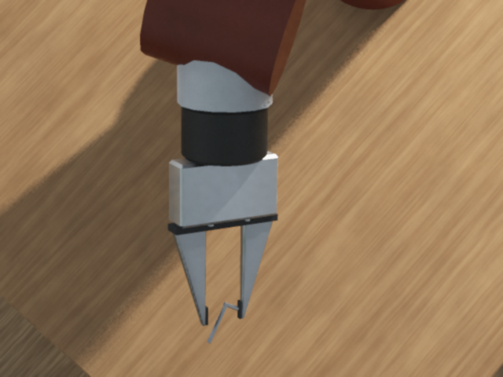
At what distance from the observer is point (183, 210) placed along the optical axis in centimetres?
96.0

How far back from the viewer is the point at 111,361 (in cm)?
126.4

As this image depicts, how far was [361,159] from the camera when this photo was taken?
131.5 centimetres

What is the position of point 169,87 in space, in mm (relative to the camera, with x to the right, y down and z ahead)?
(-91, -112, 1336)

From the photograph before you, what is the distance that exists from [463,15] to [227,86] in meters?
0.511

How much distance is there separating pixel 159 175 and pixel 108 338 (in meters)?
0.186

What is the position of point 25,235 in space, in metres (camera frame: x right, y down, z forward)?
(-0.244, 0.050, 1.297)

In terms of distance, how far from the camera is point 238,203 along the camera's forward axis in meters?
0.984

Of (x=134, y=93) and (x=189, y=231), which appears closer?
(x=189, y=231)

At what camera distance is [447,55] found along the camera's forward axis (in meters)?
1.343

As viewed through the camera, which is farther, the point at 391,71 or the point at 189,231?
the point at 391,71

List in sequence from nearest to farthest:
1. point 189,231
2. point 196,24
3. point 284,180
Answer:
point 196,24 → point 189,231 → point 284,180

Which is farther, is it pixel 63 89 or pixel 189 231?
pixel 63 89

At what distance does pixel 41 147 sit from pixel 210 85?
0.441 m

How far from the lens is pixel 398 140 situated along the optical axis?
1.320 m

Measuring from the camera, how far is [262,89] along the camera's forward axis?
93.3 centimetres

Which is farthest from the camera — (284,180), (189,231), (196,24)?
(284,180)

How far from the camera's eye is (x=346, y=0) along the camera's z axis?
1345 millimetres

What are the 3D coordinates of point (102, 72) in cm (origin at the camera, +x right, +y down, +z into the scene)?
(-16.6, -12.9, 134.1)

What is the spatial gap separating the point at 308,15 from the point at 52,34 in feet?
0.950

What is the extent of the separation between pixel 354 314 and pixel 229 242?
0.155 meters

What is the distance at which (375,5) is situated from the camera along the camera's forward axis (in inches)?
52.74

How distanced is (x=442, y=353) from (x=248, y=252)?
0.346m
